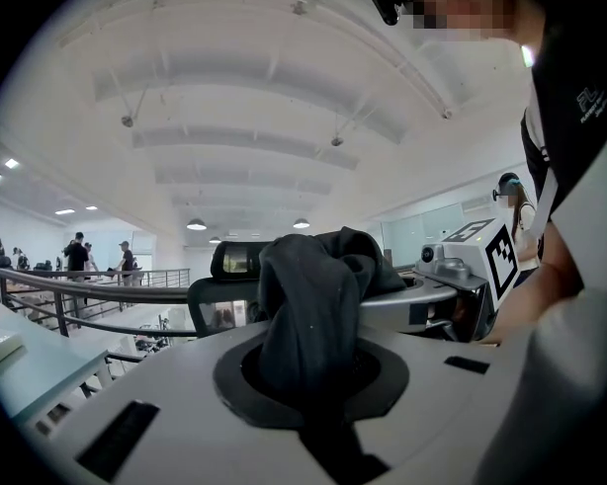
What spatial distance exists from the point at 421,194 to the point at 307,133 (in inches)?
104.64

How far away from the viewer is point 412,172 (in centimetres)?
255.1

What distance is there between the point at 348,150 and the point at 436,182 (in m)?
2.078

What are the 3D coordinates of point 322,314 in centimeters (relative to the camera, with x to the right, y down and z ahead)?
(1.0, 3.9, 7.5)

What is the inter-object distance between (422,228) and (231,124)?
5.554m

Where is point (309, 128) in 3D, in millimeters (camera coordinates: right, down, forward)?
(125, -2304, 2590)

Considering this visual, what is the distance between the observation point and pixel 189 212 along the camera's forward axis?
443.8 cm

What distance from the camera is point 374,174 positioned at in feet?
11.183

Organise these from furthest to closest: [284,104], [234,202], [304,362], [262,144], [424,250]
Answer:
[234,202], [262,144], [284,104], [424,250], [304,362]

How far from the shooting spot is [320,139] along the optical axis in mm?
2895

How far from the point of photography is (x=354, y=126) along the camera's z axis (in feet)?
7.519

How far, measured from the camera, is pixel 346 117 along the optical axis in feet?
6.851

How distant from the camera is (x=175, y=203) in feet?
12.870

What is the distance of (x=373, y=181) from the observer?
347.6cm

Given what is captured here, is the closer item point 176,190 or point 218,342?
point 218,342

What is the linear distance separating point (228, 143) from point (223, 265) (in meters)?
3.359

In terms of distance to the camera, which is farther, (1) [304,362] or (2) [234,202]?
(2) [234,202]

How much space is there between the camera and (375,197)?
3.522 m

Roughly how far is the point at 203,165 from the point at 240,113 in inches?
69.38

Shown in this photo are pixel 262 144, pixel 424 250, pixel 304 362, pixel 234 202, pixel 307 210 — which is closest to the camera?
pixel 304 362

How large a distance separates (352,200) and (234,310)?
4334mm

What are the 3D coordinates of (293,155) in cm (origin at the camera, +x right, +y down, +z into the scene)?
(-25.2, -208.8, 327.6)

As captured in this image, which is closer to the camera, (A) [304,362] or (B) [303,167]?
(A) [304,362]
